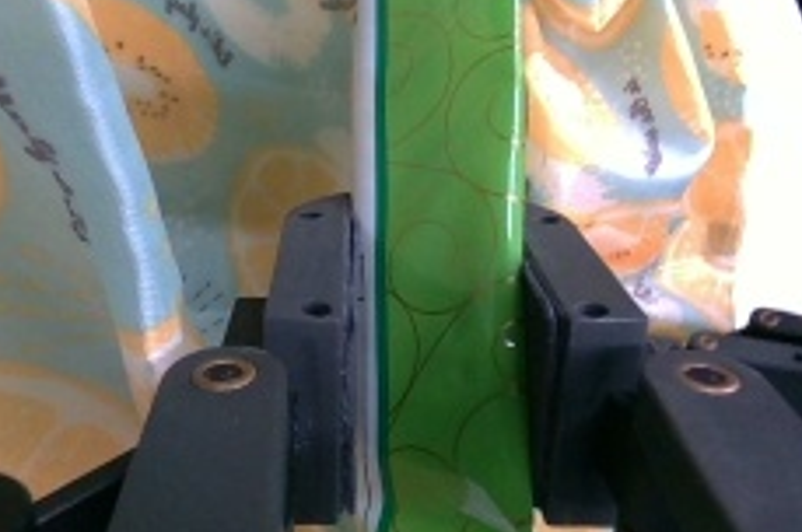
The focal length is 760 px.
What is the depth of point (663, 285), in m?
0.223
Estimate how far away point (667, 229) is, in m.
0.224
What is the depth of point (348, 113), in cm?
22.2
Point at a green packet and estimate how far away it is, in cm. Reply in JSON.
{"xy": [439, 99], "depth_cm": 9.6}
